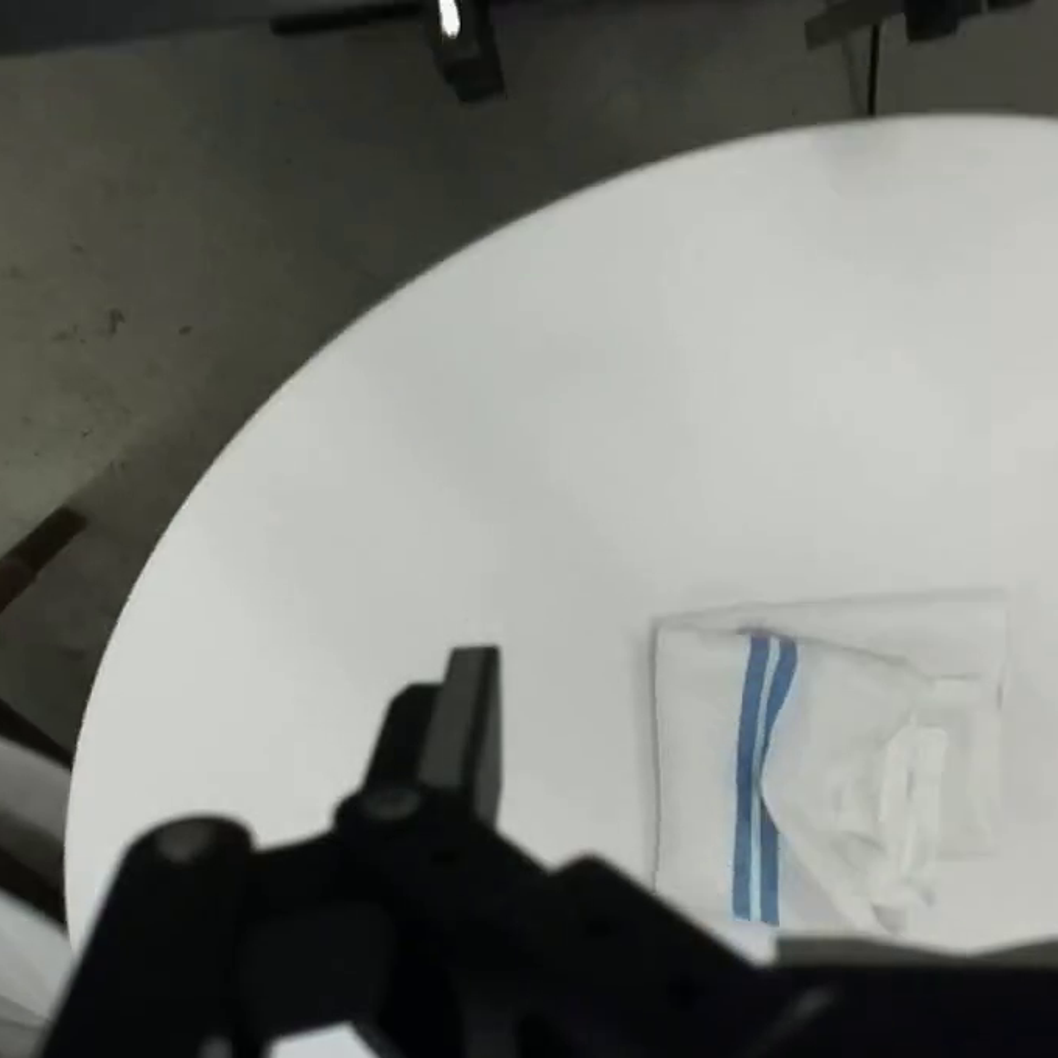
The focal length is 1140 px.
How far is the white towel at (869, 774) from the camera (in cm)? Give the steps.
Physical size ≈ 18.9 cm
Opposite edges: (655, 774), (998, 774)
Size in pixels = 998 − 655 = 343 px
Depth = focal length × physical size ÷ size in pixels = 1140 × 18.9 ÷ 343 = 62.8 cm
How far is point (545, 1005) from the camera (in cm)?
9.0
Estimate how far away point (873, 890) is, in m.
0.657
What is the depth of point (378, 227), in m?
1.257
